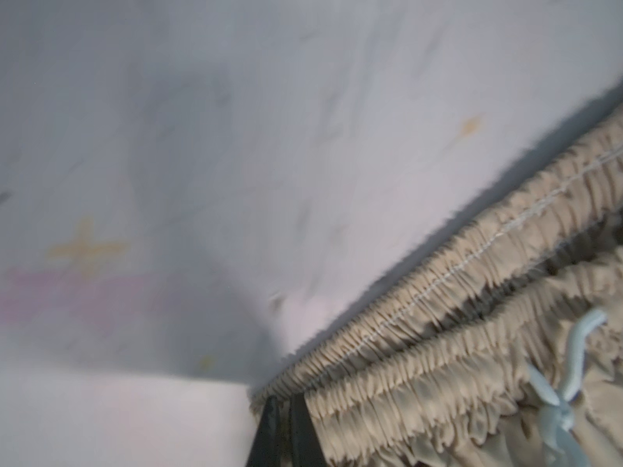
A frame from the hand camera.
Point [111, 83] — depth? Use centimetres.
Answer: 7.4 centimetres
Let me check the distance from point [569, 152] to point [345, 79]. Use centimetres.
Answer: 8.4 centimetres
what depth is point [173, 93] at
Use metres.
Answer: 0.078 metres
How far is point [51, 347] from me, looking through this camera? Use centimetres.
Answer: 7.8 centimetres
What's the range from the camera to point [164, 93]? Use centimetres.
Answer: 7.7 centimetres
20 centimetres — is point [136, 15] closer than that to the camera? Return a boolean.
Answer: True
